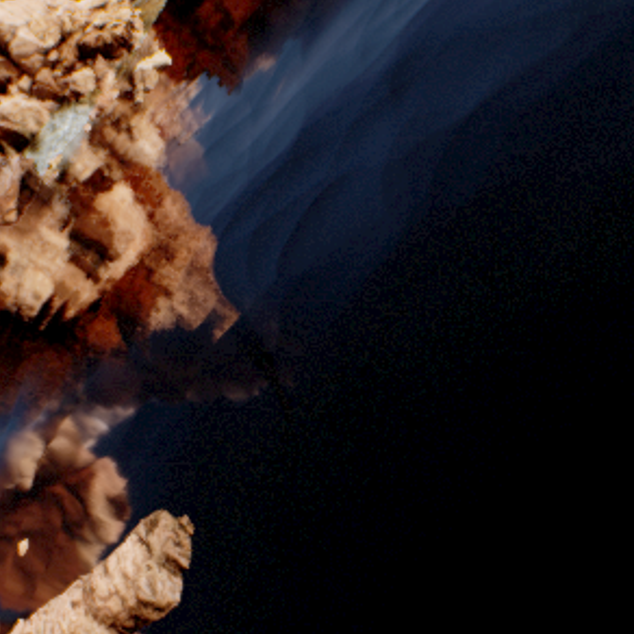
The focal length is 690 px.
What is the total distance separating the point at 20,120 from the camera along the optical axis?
42991mm

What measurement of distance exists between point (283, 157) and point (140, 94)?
1737cm

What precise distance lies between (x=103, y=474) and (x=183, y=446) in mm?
2912

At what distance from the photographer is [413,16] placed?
1969 centimetres

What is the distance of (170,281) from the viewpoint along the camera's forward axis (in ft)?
66.6

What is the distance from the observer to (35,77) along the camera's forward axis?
42826 mm

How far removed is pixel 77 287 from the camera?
25.6m

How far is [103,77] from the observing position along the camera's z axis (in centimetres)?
4153

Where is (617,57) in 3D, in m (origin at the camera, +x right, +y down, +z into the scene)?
(5.16, -4.25, 12.92)

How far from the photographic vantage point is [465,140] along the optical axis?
14.5 metres

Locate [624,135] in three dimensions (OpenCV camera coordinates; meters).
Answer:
(4.82, -2.69, 11.57)

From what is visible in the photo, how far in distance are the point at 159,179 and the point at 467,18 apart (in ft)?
41.8

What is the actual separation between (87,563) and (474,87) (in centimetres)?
1290

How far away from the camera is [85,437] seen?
59.0 feet

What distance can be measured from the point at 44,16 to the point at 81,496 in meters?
35.3

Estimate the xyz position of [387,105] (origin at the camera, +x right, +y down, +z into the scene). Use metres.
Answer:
(1.69, -4.76, 17.70)

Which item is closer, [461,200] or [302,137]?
[461,200]

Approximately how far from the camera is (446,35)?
17787mm

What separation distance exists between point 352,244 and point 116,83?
30.3 meters
